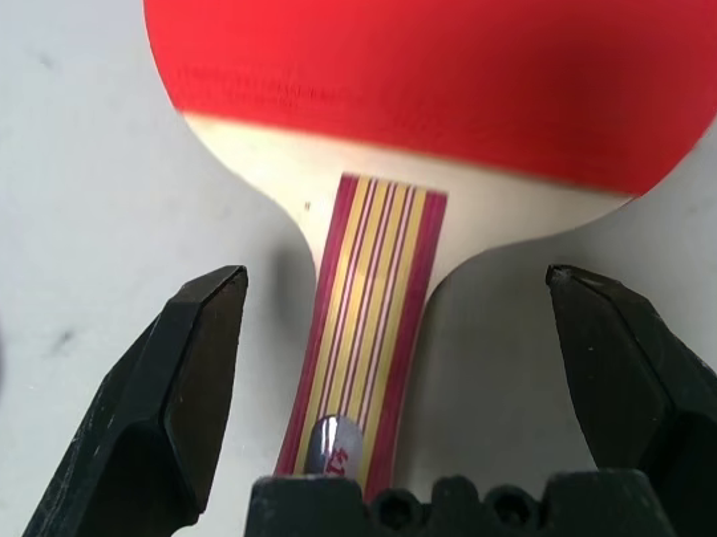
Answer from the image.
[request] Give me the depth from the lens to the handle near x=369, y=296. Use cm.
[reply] Estimated at 12.3 centimetres.
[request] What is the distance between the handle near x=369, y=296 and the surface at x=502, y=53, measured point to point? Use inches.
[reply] Just about 2.5 inches.
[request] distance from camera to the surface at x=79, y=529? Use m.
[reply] Approximately 0.063 metres.
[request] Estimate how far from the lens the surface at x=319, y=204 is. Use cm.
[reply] Close to 12.3 centimetres.
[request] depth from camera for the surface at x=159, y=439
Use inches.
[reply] The camera is 3.1 inches from the surface at x=159, y=439.
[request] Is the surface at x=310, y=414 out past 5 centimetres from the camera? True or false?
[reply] True.
